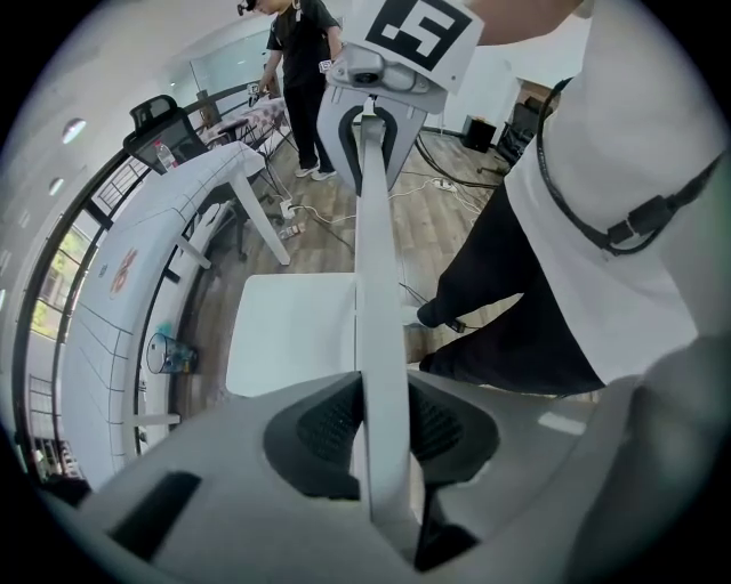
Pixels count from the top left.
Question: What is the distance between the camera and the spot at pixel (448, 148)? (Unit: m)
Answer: 2.018 m

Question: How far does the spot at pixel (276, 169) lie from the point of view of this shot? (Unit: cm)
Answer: 166.2 cm

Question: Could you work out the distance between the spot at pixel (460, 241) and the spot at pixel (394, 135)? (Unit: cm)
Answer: 128.7 cm

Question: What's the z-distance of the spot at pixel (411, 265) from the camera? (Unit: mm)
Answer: 1107 mm

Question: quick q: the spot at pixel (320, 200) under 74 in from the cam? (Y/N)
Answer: Y

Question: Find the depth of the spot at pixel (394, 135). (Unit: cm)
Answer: 13.4 cm

